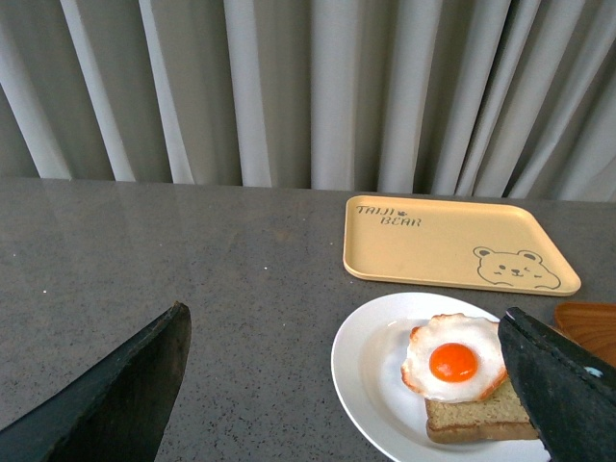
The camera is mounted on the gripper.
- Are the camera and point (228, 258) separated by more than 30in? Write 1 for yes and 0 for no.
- 0
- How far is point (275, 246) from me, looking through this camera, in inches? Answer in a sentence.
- Point (275, 246) has a depth from the camera of 22.4in.
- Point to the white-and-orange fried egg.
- (452, 361)
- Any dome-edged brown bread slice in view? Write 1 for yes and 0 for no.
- 1
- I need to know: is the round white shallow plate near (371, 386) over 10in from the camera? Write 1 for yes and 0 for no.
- 1
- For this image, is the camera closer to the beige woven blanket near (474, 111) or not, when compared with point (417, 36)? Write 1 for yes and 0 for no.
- I don't see a beige woven blanket.
